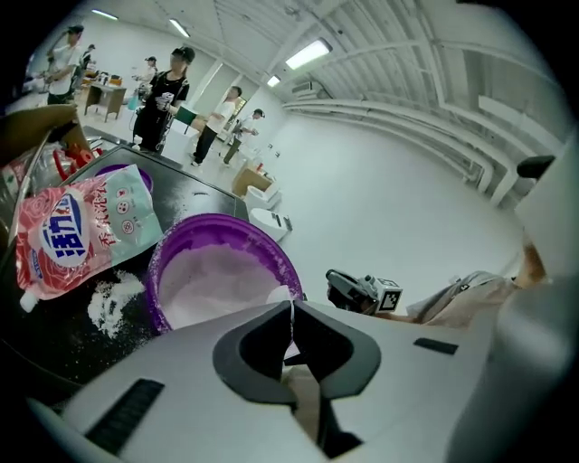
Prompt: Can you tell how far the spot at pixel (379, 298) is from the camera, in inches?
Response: 10.5 inches

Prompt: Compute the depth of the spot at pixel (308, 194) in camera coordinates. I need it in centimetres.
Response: 220.7 centimetres

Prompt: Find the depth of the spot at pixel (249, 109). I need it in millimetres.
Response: 3730 millimetres

